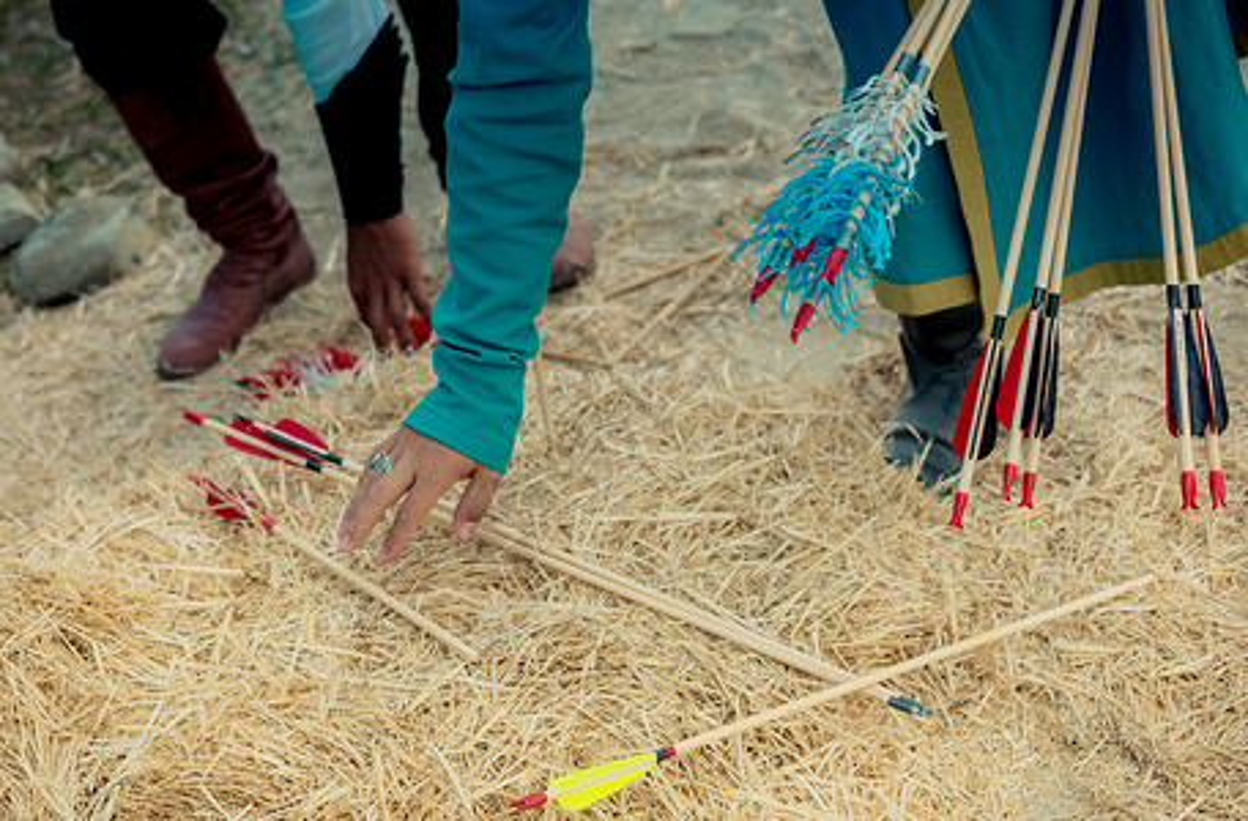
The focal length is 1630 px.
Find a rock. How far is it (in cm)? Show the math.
Pixel: (80, 250)
Edge pixels: (9, 285), (140, 220)
Size in the image = sqrt((140 - 9)^2 + (285 - 220)^2) = 146 px
True size: about 21.1 cm
Distance from the camera = focal length * true size / size in the image = 1630 * 21.1 / 146 = 235.6 cm
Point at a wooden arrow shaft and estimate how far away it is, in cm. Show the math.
Pixel: (910, 663)
Edge pixels: (674, 745), (1150, 576)
Size in the image = sqrt((1150 - 674)^2 + (745 - 576)^2) = 505 px
True size: about 40.7 cm
Distance from the camera = focal length * true size / size in the image = 1630 * 40.7 / 505 = 131.4 cm
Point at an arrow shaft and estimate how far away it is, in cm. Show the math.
Pixel: (633, 589)
Edge pixels: (223, 425), (896, 693)
Size in the image = sqrt((896 - 223)^2 + (693 - 425)^2) = 724 px
True size: about 66.2 cm
Distance from the camera = focal length * true size / size in the image = 1630 * 66.2 / 724 = 149.0 cm
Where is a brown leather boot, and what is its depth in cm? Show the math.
Pixel: (220, 209)
Edge pixels: (190, 72), (242, 337)
Size in the image = sqrt((242 - 190)^2 + (337 - 72)^2) = 270 px
True size: about 34.6 cm
Distance from the camera = focal length * true size / size in the image = 1630 * 34.6 / 270 = 208.9 cm
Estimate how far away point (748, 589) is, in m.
1.472
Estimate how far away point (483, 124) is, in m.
1.273
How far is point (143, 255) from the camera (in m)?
2.404
